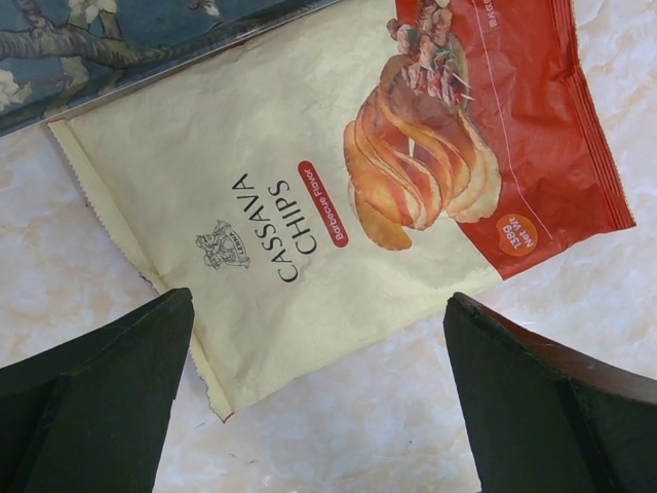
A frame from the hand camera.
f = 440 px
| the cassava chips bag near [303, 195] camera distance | 24.0 cm |
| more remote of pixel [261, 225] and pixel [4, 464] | pixel [261, 225] |
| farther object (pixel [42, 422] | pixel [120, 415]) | pixel [120, 415] |
